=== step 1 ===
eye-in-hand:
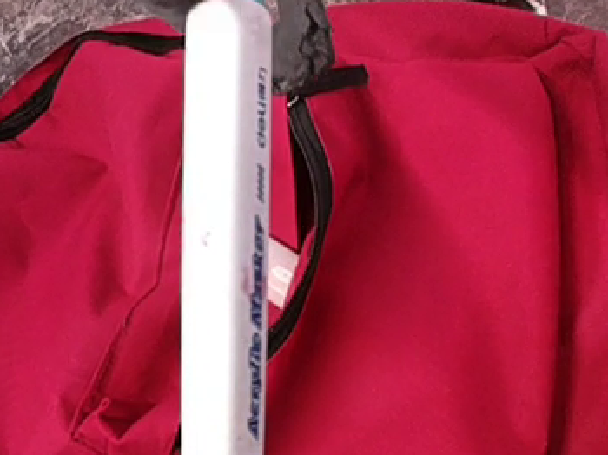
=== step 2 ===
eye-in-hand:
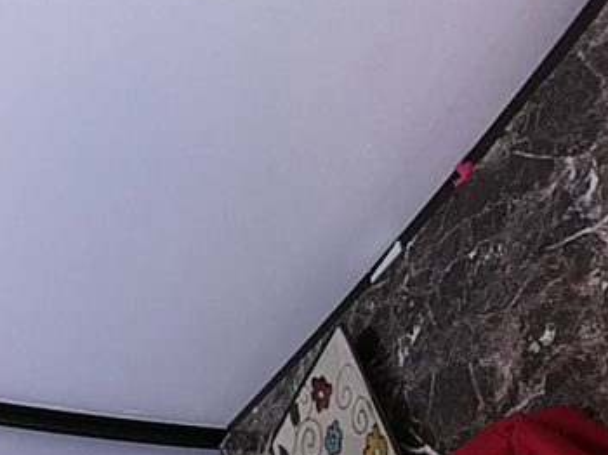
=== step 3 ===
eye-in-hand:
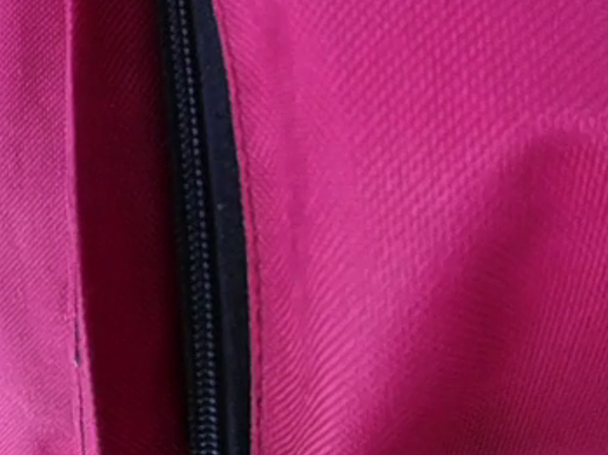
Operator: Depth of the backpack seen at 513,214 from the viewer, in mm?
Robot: 80
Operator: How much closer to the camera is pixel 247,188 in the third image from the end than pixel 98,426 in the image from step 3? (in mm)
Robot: 20
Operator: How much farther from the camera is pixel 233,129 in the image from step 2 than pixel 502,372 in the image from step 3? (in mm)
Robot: 401
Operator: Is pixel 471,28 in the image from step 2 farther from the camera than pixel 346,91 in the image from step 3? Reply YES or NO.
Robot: YES.
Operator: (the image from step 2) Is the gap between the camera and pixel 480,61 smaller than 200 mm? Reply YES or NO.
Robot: NO.
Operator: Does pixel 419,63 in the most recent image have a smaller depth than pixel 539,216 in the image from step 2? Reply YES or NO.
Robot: YES.
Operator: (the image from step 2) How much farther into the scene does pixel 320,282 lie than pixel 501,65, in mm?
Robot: 205
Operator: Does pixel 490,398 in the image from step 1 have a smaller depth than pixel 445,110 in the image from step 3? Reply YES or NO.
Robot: NO.
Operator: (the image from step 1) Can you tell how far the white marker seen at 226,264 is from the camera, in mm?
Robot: 80
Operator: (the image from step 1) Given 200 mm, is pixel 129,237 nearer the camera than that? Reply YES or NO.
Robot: NO.
